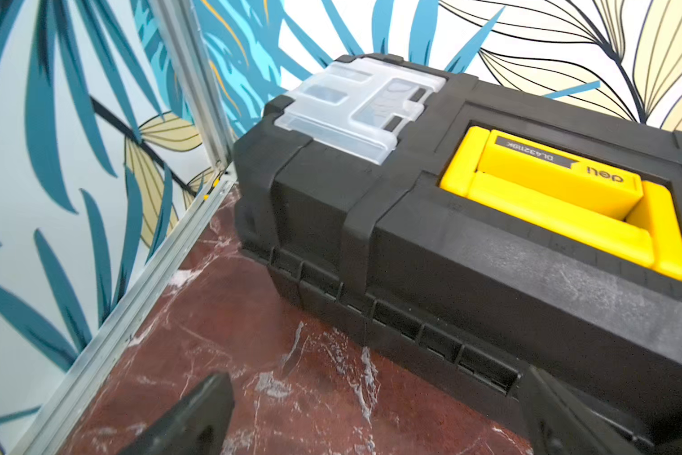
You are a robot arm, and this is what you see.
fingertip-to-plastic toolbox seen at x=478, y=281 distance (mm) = 78
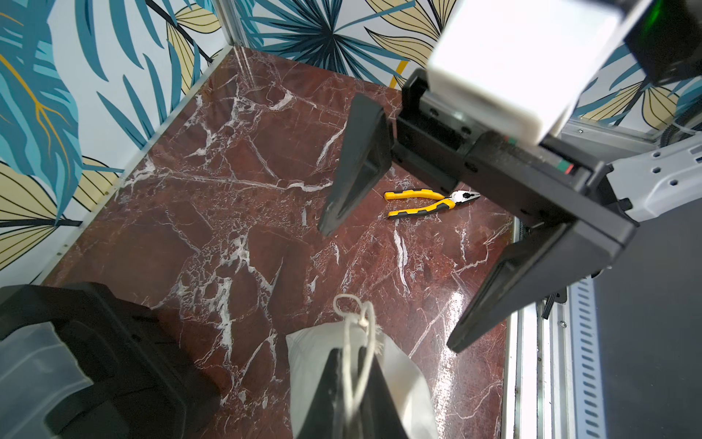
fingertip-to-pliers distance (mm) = 391
